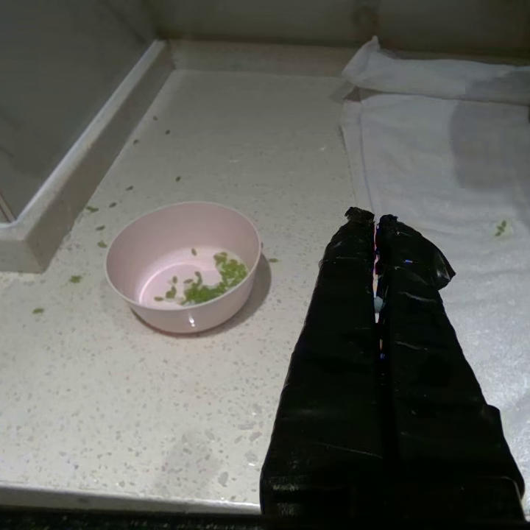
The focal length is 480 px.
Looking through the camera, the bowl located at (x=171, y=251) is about 42.2 cm away.
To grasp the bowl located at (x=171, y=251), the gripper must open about 11.7 cm.
